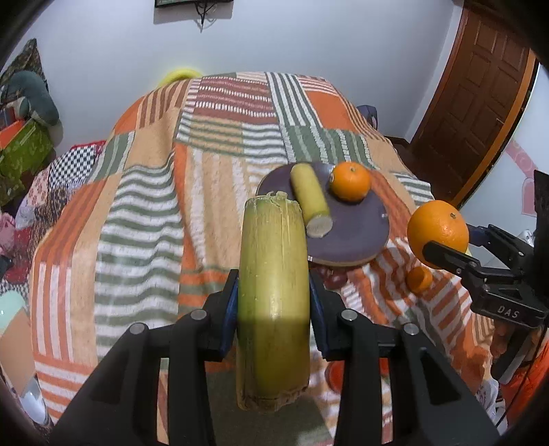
**Question:** Please report the distance between the lens and the point at (350, 230). Give it in millimeters.
**Answer:** The range from the camera to the point at (350, 230) is 272 mm.

**Question:** Please report the distance between the lens and the point at (125, 94). Give it in millimeters.
**Answer:** The range from the camera to the point at (125, 94) is 804 mm.

**Question:** Please report the distance between the lens and the point at (194, 166). Give it in millimeters.
**Answer:** The range from the camera to the point at (194, 166) is 268 mm.

**Question:** Please report the distance between the lens and the point at (365, 126). Give it in millimeters.
**Answer:** The range from the camera to the point at (365, 126) is 544 mm.

**Question:** Please report the distance between the lens and the point at (240, 138). Give it in millimeters.
**Answer:** The range from the camera to the point at (240, 138) is 358 mm.

**Question:** Please report the distance between the lens and the point at (163, 140). Give it in millimeters.
**Answer:** The range from the camera to the point at (163, 140) is 310 mm.

